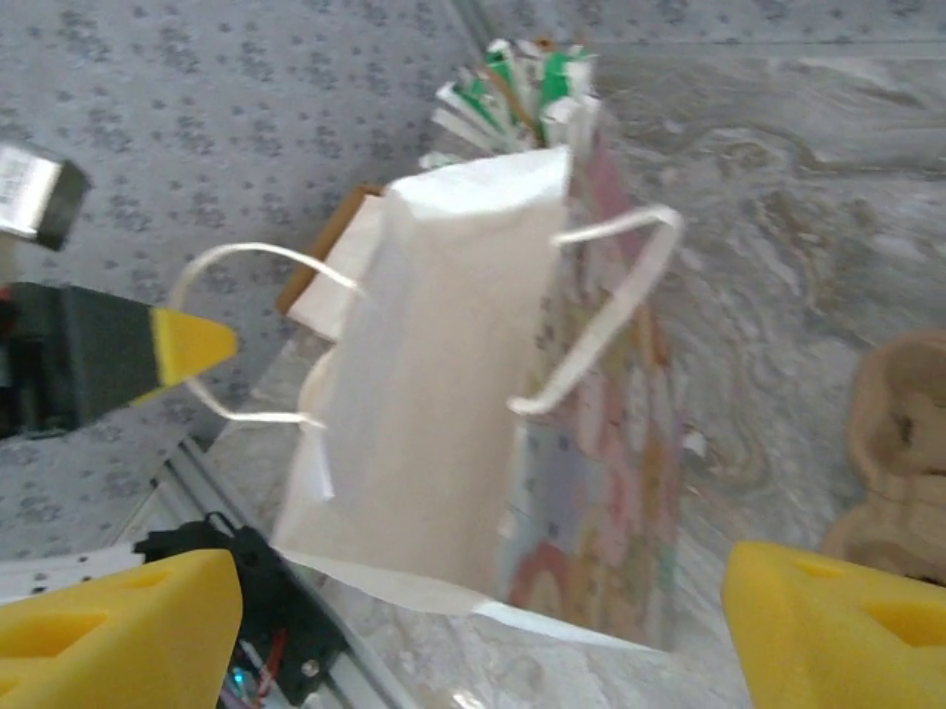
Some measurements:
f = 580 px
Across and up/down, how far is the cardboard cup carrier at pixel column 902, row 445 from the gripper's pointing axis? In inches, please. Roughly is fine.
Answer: right by 10in, down by 5in
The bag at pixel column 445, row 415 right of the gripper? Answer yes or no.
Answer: no
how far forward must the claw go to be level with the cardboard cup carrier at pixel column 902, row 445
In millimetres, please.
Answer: ~225mm
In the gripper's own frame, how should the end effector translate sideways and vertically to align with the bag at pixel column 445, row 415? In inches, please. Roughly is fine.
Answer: left by 1in, down by 5in
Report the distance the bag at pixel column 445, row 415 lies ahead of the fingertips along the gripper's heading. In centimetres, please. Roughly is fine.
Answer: ~25cm
